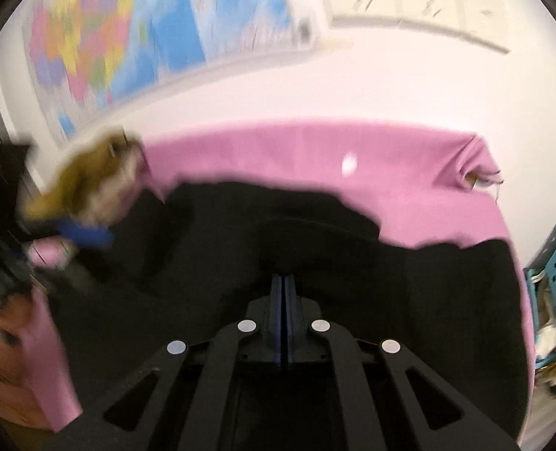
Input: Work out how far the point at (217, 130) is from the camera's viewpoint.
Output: 346 mm
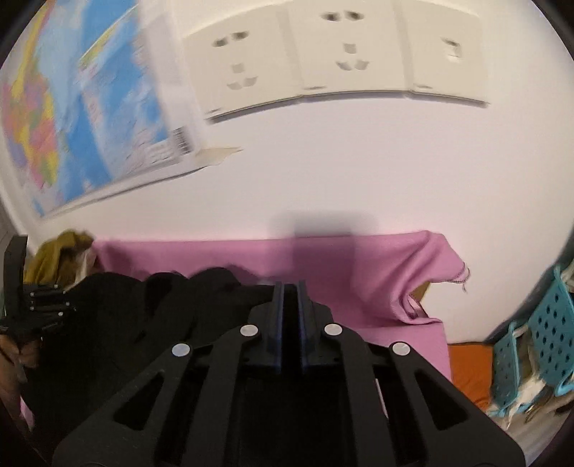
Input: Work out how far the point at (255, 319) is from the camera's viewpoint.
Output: 87 mm
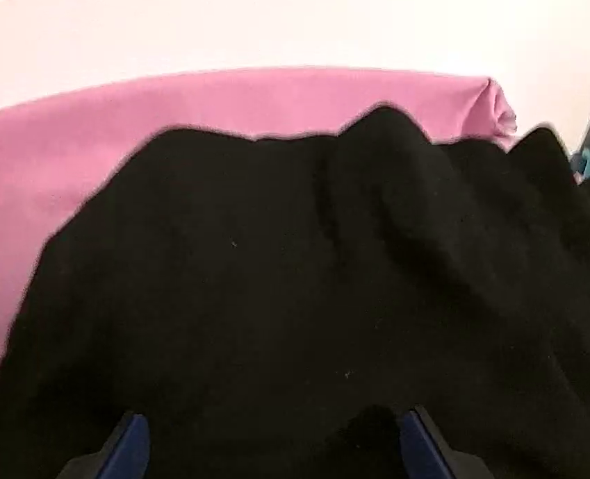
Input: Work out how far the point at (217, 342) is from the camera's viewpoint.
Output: 125 mm
